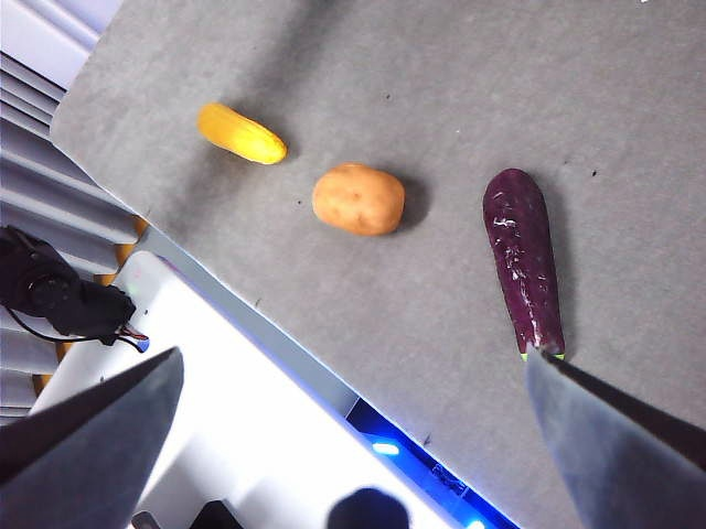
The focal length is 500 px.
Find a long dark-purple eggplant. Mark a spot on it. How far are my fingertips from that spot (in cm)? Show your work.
Where the fingertips would meet: pixel (361, 358), depth ≈ 13.4 cm
Long dark-purple eggplant: pixel (515, 215), depth ≈ 37.2 cm
Forward = object depth - fingertip depth = 37.2 - 13.4 = 23.8 cm
Right of the fingertips ≈ 11.5 cm
Down from the fingertips ≈ -6.1 cm
Distance = sqrt(forward^2 + right^2 + down^2) = sqrt(23.8^2 + 11.5^2 + (-6.1)^2) = 27.1 cm
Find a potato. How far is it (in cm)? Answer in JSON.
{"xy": [359, 198], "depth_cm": 42.2}
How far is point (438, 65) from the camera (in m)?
0.487
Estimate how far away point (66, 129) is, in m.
0.759
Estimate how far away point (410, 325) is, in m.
0.427
